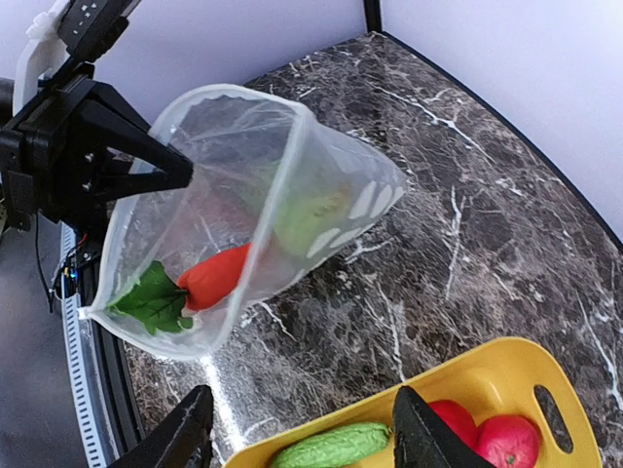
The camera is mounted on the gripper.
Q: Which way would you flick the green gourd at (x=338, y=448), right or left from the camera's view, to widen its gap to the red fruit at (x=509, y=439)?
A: Left
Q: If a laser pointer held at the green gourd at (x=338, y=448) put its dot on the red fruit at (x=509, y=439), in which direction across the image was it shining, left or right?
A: Right
